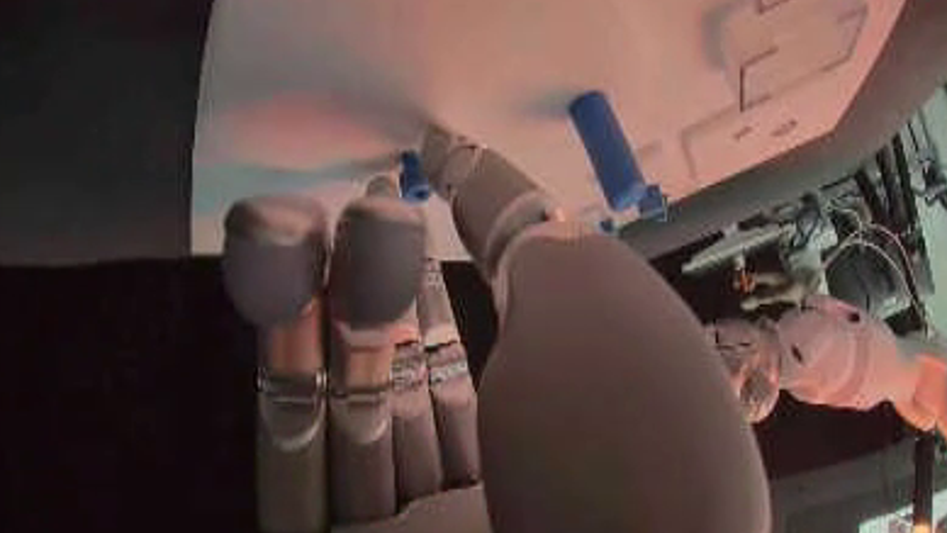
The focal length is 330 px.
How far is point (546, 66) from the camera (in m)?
0.111
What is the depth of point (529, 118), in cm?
13.7
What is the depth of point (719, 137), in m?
0.186
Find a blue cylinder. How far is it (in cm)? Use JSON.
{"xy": [614, 161], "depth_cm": 10.8}
